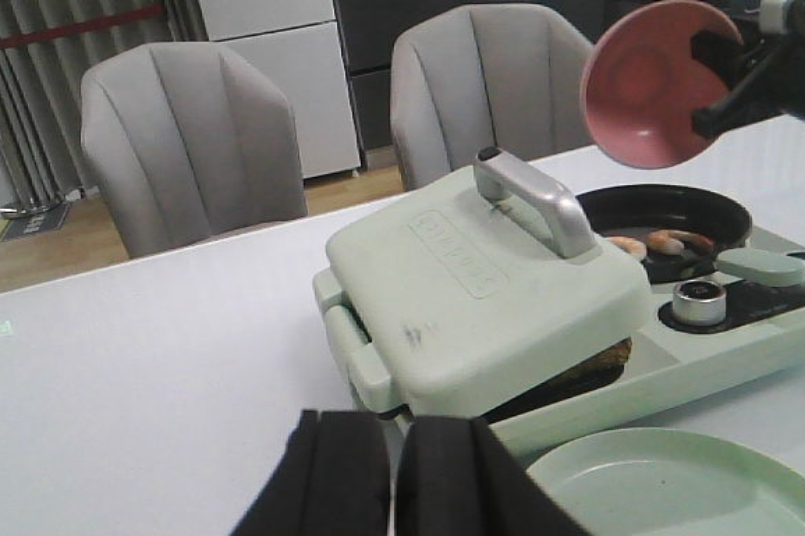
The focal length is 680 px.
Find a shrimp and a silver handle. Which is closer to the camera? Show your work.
Shrimp: pixel (669, 242), depth ≈ 56.5 cm
Silver handle: pixel (502, 174), depth ≈ 48.0 cm
Depths: 48.0 < 56.5
Answer: silver handle
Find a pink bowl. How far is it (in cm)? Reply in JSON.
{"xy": [644, 84], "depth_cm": 59.6}
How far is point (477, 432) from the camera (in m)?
0.11
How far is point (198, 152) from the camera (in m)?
1.68
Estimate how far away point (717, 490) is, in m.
0.41
